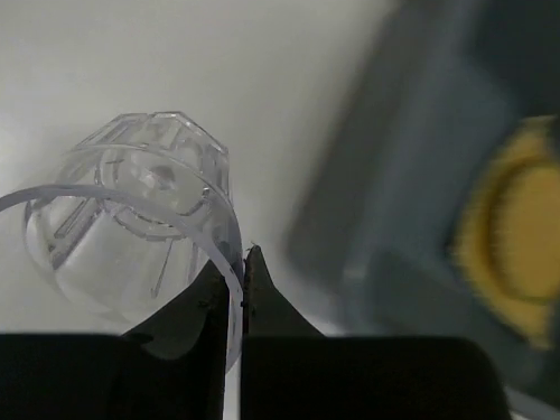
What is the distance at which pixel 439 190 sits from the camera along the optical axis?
0.534m

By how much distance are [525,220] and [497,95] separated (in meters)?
0.157

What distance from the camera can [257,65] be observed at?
0.405 metres

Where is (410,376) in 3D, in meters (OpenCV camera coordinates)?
(0.009, 0.012, 0.033)

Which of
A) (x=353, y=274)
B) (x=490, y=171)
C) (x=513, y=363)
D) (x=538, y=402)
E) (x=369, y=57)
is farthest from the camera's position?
(x=513, y=363)

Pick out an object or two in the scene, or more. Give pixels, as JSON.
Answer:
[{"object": "small clear glass", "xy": [122, 215]}]

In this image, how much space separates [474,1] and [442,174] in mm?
235

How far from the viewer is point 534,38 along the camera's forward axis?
17.97 inches

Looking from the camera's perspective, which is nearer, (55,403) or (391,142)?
(55,403)

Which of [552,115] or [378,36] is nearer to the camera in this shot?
[378,36]

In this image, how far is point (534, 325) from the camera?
592mm

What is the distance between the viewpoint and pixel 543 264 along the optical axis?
57.4cm

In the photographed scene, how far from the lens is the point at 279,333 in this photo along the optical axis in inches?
3.07

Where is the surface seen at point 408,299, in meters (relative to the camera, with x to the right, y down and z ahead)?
(0.147, 0.103, 0.515)

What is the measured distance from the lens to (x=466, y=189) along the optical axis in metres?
0.553

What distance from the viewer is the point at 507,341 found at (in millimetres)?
610

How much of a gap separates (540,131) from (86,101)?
0.525 meters

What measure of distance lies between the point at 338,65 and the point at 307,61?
0.124ft
